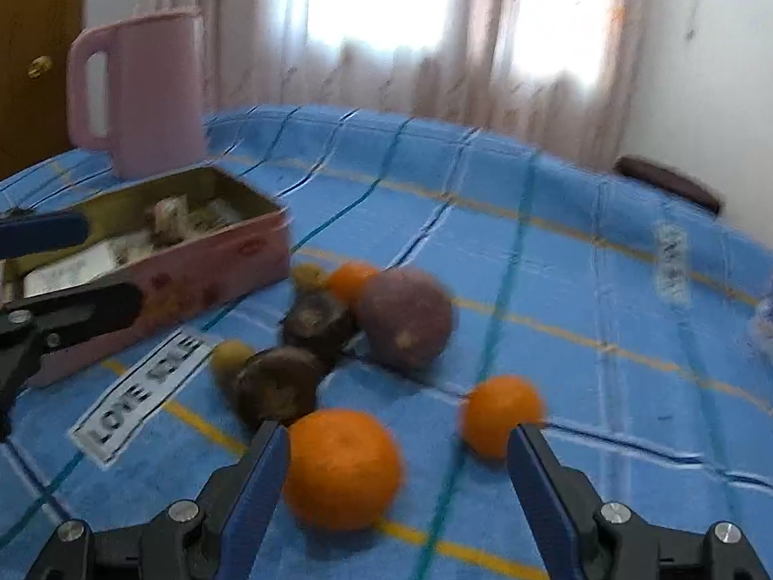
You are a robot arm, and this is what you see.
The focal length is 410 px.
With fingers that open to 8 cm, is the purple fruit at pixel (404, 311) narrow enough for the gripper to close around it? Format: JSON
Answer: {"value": true}
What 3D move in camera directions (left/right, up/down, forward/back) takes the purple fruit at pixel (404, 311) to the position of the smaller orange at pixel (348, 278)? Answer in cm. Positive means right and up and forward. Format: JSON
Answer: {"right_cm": -3.0, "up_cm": 1.9, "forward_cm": 4.0}
